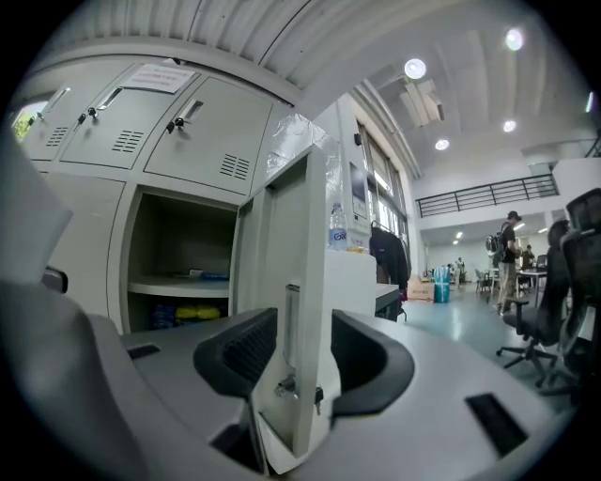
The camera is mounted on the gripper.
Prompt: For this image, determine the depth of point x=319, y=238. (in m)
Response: ~0.13 m

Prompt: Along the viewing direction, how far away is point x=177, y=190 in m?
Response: ~0.23 m

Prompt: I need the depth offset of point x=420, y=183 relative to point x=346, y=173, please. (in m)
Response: ~2.84 m

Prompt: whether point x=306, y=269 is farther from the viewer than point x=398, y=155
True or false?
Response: False

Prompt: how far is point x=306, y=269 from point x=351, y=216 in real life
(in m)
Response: ~1.39 m

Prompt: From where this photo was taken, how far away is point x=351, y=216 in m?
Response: ~1.39 m

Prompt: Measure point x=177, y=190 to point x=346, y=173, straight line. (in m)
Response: ~1.57 m

